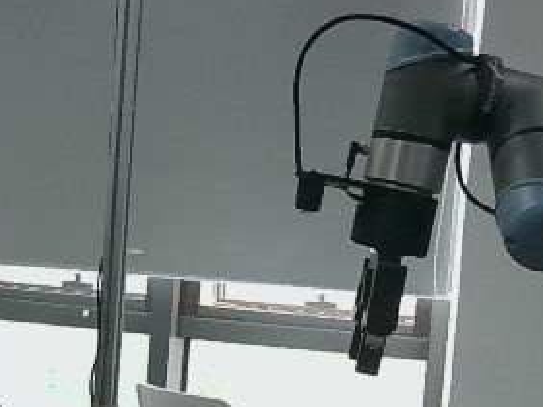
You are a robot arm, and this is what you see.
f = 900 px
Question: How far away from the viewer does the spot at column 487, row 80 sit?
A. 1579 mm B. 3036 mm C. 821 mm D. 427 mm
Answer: C

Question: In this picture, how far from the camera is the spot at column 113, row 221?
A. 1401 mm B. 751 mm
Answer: A

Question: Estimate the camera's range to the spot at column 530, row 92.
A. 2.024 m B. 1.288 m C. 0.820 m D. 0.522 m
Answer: C

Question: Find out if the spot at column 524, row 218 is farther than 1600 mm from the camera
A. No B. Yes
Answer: A

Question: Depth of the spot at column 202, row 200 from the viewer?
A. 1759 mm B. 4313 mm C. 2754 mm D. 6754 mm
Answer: C

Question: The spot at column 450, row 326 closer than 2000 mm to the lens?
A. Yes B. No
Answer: B

